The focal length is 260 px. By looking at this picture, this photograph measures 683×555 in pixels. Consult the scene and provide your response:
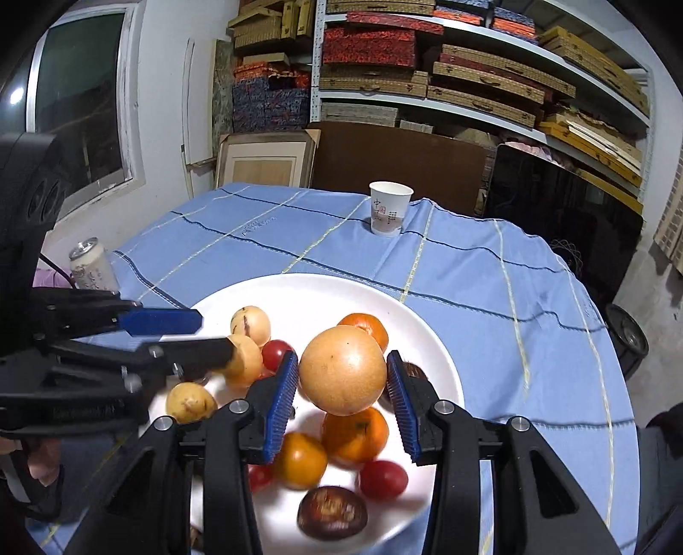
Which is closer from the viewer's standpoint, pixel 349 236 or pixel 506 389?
pixel 506 389

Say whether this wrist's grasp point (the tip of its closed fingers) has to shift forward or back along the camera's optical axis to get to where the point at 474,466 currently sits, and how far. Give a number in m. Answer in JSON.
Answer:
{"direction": "back", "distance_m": 0.079}

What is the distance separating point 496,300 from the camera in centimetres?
32.5

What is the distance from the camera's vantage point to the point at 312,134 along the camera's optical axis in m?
1.16

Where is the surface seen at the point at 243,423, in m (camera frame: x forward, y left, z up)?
(0.069, 0.030, -0.040)

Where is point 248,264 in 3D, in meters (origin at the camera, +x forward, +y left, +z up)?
(0.358, 0.135, 0.038)

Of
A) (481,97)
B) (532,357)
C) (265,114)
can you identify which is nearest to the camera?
(532,357)

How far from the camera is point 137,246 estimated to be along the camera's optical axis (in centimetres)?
37.0

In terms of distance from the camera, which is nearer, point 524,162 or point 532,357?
point 532,357

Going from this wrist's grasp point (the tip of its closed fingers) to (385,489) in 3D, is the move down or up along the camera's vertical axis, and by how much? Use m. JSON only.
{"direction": "down", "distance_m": 0.083}

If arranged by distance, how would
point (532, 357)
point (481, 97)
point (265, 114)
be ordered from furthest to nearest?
point (265, 114) → point (481, 97) → point (532, 357)

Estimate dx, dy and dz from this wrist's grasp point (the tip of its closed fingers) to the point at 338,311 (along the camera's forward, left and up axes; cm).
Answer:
(13.9, 0.6, 1.6)

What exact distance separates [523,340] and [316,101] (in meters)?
1.40

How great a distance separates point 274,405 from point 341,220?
443mm

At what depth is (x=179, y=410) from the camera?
14.1cm

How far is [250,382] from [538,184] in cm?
129.0

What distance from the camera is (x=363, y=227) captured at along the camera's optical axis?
1.534 feet

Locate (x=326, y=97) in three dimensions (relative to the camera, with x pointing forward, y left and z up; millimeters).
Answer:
(1075, 84, 991)

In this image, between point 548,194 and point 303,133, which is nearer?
point 548,194

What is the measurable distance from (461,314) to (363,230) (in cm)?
23.9

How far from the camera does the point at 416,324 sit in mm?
236

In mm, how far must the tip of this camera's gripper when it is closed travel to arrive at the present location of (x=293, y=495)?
109

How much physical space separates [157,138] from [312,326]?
4.728 ft

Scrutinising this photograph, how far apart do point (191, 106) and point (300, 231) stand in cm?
135.9

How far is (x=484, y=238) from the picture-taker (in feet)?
1.50

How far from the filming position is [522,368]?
224mm

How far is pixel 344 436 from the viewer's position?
14.6 centimetres
